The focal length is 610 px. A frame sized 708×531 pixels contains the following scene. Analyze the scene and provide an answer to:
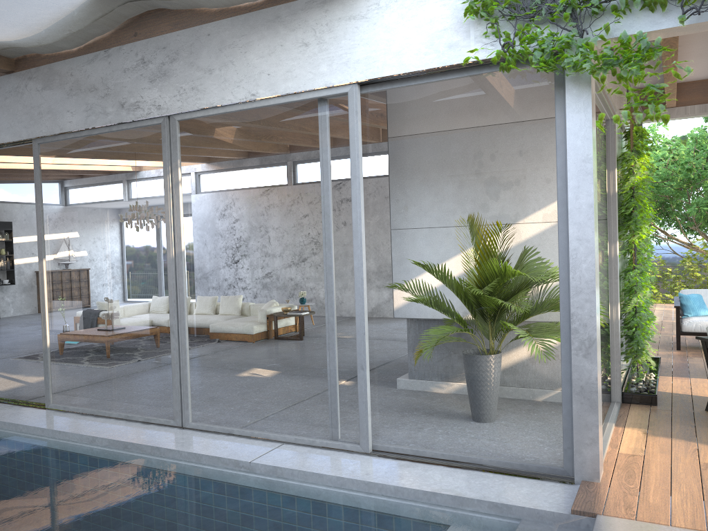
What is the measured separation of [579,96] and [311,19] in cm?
207

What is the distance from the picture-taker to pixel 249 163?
16.2 ft

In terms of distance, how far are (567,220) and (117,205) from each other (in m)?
3.97

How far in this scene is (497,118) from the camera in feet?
13.4

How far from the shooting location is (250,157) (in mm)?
4934

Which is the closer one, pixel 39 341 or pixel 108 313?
pixel 108 313

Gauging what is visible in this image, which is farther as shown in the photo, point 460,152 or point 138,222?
point 138,222

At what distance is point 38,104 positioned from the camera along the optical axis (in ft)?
19.9

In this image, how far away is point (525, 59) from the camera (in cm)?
383

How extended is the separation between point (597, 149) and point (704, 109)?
7.31 m

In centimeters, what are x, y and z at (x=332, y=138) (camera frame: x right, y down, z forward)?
(-16, -95, 458)

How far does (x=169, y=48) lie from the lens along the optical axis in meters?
5.26

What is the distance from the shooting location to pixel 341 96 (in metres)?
4.53

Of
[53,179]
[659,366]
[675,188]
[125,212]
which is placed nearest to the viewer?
[125,212]

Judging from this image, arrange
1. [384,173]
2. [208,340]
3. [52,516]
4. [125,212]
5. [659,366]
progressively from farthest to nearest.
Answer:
[659,366] → [125,212] → [208,340] → [384,173] → [52,516]

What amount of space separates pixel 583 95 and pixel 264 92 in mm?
2388

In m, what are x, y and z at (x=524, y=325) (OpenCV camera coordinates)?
(1.13, 0.40, 4.07)

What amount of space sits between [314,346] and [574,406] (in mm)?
1924

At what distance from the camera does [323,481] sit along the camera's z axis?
4192mm

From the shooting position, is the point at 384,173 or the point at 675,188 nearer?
the point at 384,173

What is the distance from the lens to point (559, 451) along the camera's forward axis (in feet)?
13.1

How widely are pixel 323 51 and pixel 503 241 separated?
194cm

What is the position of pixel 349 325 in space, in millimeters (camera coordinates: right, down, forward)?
(-34, 452, 4583)
